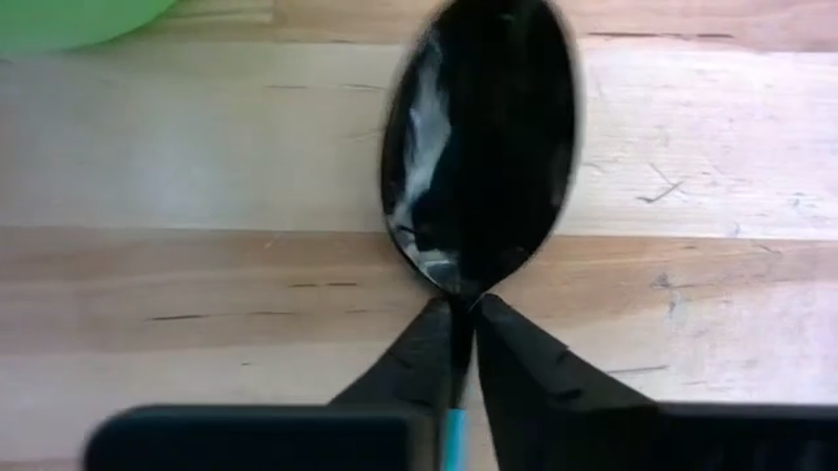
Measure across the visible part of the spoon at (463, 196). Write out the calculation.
Physical size ≈ 3.8 cm
Edge pixels: (381, 180), (557, 216)
Size in the image = √((557 - 381)² + (216 - 180)²) = 180 px
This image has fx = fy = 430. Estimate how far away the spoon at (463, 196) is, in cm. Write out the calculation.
Distance from the camera = focal length × physical size / size in the image = 430 × 3.8 / 180 = 9.1 cm
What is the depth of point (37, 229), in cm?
10.2
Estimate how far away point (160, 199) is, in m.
0.100
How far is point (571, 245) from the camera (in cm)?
9.9
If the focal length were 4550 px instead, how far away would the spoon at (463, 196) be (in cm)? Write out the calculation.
Distance from the camera = focal length × physical size / size in the image = 4550 × 3.8 / 180 = 96.1 cm
